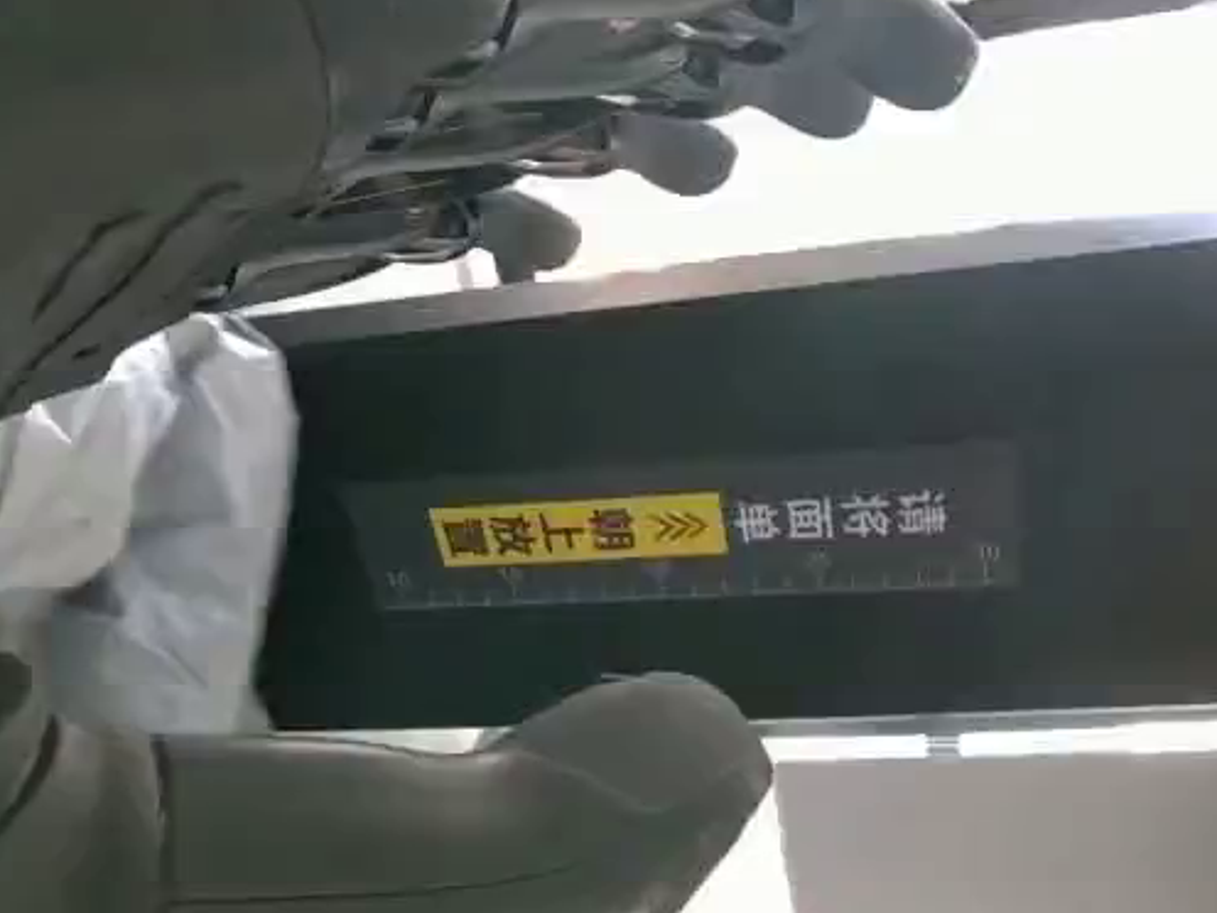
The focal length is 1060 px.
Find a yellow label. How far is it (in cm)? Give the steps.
Location: (648, 523)
Edge pixels: (434, 540), (723, 523)
Size in the image = √((723 − 434)² + (540 − 523)²) = 289 px
Physical size ≈ 8.9 cm
Distance = focal length × physical size ÷ size in the image = 1060 × 8.9 ÷ 289 = 32.6 cm
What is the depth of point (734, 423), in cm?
28.4
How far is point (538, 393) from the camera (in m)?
0.291
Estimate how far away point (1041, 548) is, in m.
0.284
